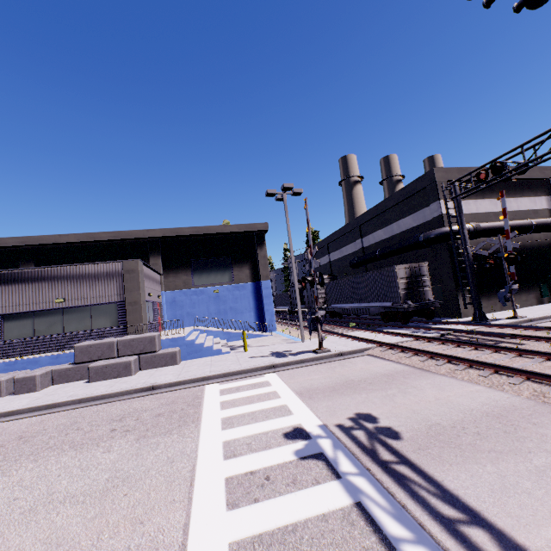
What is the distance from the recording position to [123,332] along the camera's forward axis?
1697cm

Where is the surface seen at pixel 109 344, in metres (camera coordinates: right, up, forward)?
(-8.62, -3.60, 14.33)

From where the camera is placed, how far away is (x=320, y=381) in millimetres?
9711

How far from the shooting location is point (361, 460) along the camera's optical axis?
492 centimetres

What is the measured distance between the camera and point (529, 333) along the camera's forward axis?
12.3 m

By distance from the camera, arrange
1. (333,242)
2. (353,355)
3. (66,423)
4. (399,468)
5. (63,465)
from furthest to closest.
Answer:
(333,242)
(353,355)
(66,423)
(63,465)
(399,468)

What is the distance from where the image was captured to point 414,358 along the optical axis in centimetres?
1066

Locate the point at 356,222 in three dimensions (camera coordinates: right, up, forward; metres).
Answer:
(9.12, 5.93, 30.88)

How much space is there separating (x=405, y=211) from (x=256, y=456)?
76.7 feet

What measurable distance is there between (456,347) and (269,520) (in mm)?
10801

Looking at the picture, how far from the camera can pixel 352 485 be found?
429 cm

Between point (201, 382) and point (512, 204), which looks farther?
point (512, 204)

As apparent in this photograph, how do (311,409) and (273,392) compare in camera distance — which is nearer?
(311,409)

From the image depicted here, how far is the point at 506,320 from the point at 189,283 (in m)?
23.9

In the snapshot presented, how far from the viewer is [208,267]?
26.8 metres

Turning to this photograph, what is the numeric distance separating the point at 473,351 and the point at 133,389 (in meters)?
13.3

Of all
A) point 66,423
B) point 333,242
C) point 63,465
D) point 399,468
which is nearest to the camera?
point 399,468

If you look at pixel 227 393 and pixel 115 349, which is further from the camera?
pixel 115 349

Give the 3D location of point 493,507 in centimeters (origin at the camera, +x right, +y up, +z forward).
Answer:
(283, -300, 357)

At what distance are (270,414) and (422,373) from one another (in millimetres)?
5417

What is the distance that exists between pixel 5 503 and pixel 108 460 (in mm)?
1608

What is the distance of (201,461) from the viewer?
18.1 ft

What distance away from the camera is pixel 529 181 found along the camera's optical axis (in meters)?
22.3
